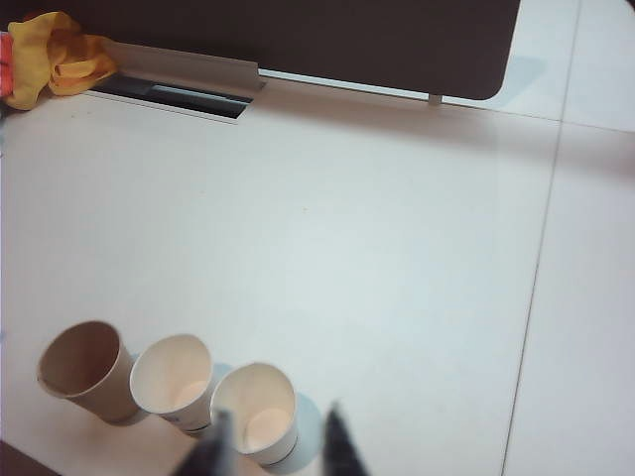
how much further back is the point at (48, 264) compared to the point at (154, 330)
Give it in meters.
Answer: 0.085 m
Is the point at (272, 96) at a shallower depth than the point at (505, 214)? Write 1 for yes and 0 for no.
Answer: 0
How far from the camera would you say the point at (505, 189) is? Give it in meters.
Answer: 0.632 m
